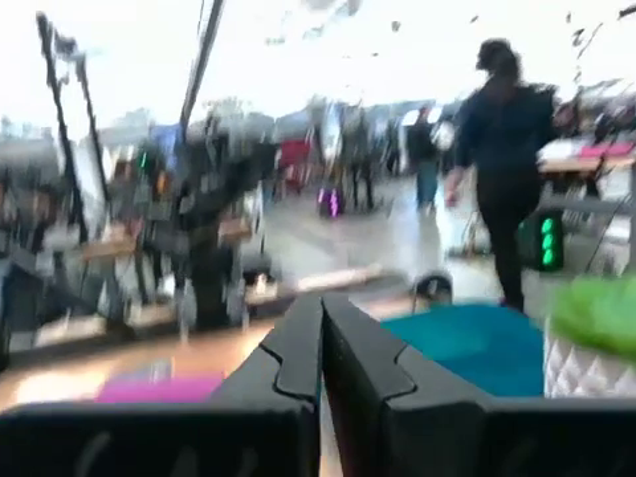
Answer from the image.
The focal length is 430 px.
I want to know how far point (269, 170) is from the camera. I need it in m.
around 0.603 meters
Estimate the camera's range to point (272, 24). I need it in m.
around 4.535 meters
Which is at a greater distance from the camera, point (460, 35) or point (408, 367)?
point (460, 35)
Work out how much farther point (451, 28) lies from the camera than point (192, 313) does. I need it in m.
around 3.946 meters
Distance, point (269, 170) to point (272, 24)? I need it in m.
around 4.518 meters
